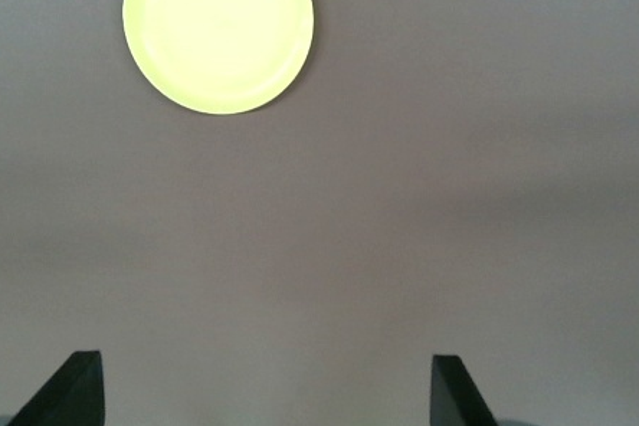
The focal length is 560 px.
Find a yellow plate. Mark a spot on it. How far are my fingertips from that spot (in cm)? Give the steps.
Where the fingertips would meet: at (273, 369), depth ≈ 16.4 cm
Yellow plate: at (218, 6), depth ≈ 55.5 cm
Forward = object depth - fingertip depth = 55.5 - 16.4 = 39.1 cm
Right of the fingertips ≈ -8.1 cm
Down from the fingertips ≈ -21.9 cm
Distance = √(forward² + right² + down²) = √(39.1² + (-8.1)² + (-21.9)²) = 45.5 cm
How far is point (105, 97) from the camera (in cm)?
58.2
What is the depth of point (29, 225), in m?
0.62
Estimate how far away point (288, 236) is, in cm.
62.5
